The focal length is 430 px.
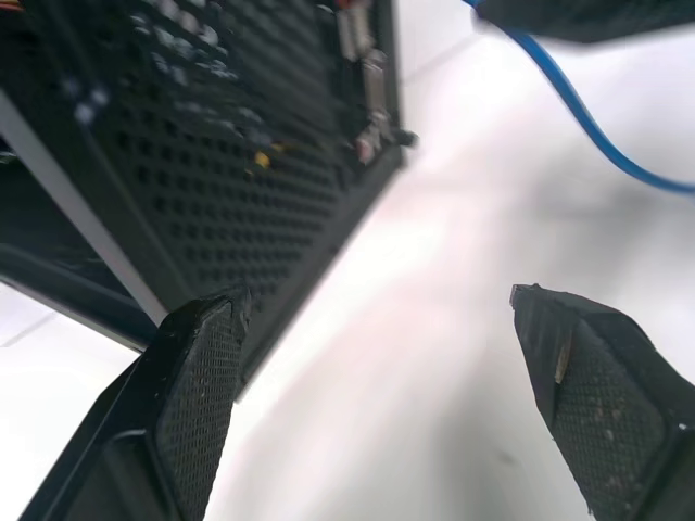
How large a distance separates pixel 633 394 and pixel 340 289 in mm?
174

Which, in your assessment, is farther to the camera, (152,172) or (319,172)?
(319,172)

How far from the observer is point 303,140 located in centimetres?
19.8

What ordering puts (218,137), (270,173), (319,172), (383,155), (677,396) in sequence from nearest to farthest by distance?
(677,396) → (218,137) → (270,173) → (319,172) → (383,155)

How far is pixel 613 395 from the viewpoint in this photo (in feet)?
0.212

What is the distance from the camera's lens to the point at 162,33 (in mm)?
122

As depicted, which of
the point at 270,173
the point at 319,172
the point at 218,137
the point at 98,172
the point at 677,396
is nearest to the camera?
the point at 677,396

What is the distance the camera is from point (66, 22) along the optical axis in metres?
0.100

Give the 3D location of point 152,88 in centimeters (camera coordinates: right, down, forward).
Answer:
(-5.7, -5.1, 12.3)

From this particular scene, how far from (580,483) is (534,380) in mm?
22

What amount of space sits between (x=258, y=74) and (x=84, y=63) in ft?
0.224

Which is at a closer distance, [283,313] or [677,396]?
[677,396]

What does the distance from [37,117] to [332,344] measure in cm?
14.5

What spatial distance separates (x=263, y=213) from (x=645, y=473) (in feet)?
0.508

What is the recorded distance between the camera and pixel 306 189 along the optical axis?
0.209 m

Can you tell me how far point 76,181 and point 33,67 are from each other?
0.027 m

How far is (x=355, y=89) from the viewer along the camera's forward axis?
226mm

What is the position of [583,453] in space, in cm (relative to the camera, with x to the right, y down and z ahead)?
(4.1, 3.3, 7.2)

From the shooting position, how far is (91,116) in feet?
0.361

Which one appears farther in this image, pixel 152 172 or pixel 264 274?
pixel 264 274

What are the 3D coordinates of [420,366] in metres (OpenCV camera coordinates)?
(0.032, 0.045, 0.187)

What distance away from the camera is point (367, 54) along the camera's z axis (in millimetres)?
224

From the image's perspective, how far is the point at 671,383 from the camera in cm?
6.0
